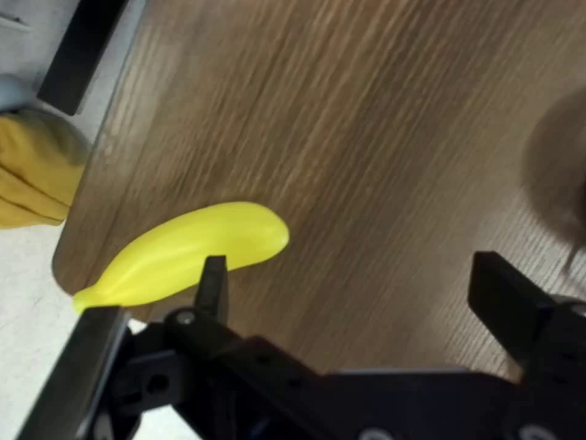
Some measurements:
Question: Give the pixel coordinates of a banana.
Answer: column 184, row 251

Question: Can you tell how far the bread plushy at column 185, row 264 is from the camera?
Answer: Not in view

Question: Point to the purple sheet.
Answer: Not in the image

